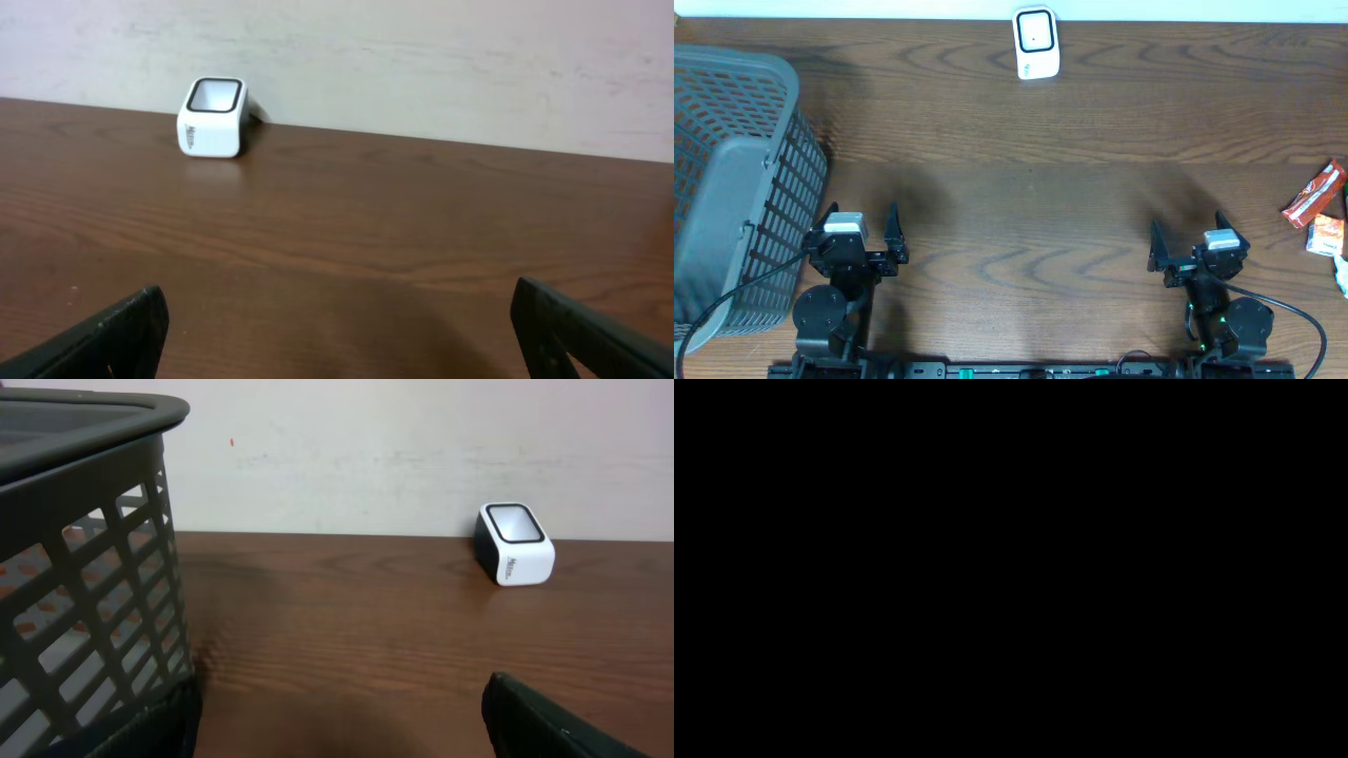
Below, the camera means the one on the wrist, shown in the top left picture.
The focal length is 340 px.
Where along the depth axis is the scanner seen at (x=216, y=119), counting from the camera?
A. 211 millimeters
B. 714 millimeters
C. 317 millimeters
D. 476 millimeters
D
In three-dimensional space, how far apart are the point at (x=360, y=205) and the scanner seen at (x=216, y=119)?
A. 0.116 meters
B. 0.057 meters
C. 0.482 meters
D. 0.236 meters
D
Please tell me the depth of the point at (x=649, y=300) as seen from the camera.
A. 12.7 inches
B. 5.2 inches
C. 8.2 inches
A
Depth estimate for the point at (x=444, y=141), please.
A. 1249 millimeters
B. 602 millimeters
B
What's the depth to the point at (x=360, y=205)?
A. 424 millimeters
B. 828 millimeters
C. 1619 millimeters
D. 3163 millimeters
A
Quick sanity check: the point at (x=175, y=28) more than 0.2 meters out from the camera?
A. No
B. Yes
B
